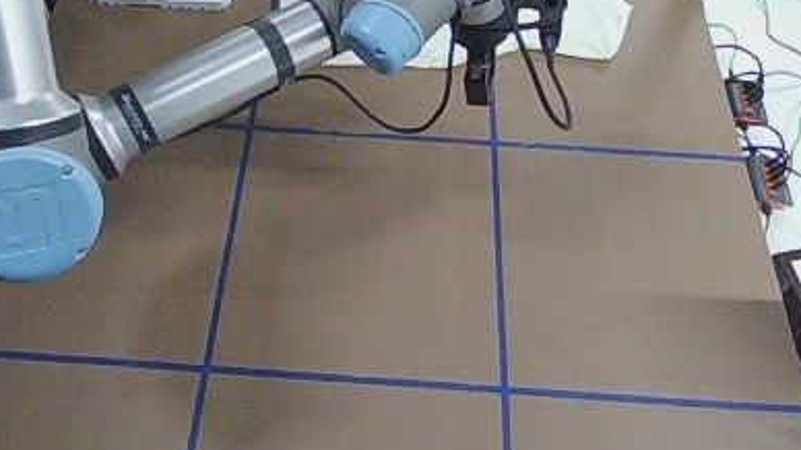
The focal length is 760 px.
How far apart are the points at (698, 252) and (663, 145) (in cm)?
19.5
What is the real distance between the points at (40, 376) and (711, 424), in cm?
87.6
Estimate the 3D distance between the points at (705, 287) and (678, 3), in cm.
58.0
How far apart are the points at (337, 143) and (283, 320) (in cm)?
31.0
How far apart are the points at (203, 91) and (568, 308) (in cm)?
60.4
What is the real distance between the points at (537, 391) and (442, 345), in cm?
13.6
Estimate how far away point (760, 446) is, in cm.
96.1
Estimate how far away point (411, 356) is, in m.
1.03
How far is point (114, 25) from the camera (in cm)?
138.5
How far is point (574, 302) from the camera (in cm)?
107.4
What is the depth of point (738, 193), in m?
1.18
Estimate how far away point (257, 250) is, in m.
1.12
